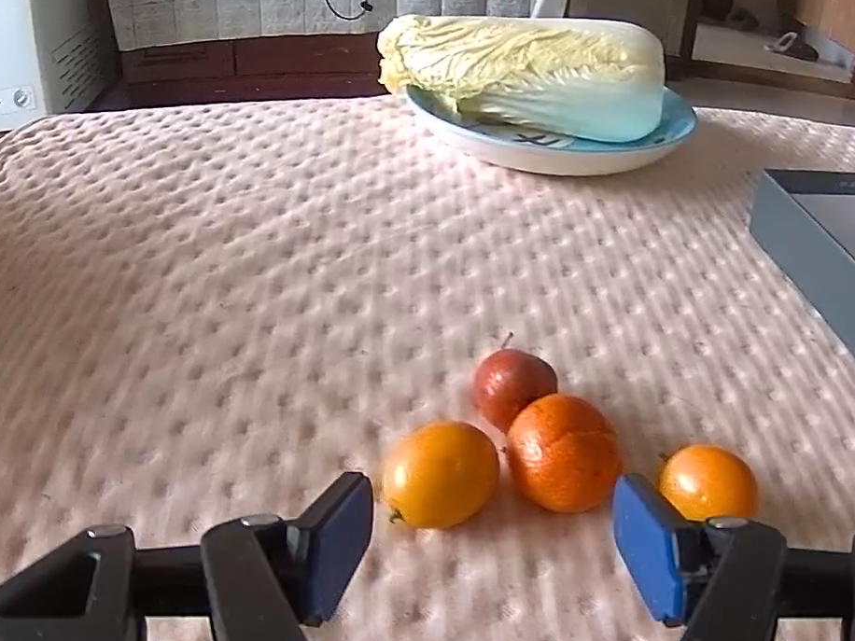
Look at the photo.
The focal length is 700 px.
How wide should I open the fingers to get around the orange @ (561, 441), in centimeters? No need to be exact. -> 4 cm
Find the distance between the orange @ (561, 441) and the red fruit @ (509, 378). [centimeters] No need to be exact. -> 4 cm
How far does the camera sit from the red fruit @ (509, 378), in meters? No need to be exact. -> 0.24 m
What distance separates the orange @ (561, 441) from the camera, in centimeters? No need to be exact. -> 22 cm
